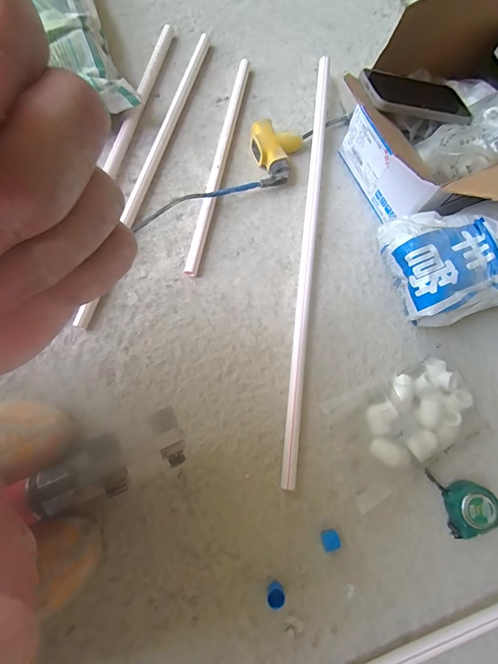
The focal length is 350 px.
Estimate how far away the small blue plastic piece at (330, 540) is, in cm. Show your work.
Edge pixels: (327, 529), (334, 551)
True size ≈ 3.2 cm
Size in the image = √((334 - 327)² + (551 - 529)²) = 23 px
Distance from the camera = focal length × true size / size in the image = 350 × 3.2 / 23 = 48.7 cm
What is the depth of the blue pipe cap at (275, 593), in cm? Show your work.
Edge pixels: (275, 580), (275, 610)
True size ≈ 3.9 cm
Size in the image = 610 - 580 = 30 px
Distance from the camera = focal length × true size / size in the image = 350 × 3.9 / 30 = 45.5 cm
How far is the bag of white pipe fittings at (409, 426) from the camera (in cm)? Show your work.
Edge pixels: (344, 458), (473, 402)
True size ≈ 20.5 cm
Size in the image = √((473 - 344)² + (458 - 402)²) = 141 px
Distance from the camera = focal length × true size / size in the image = 350 × 20.5 / 141 = 50.9 cm
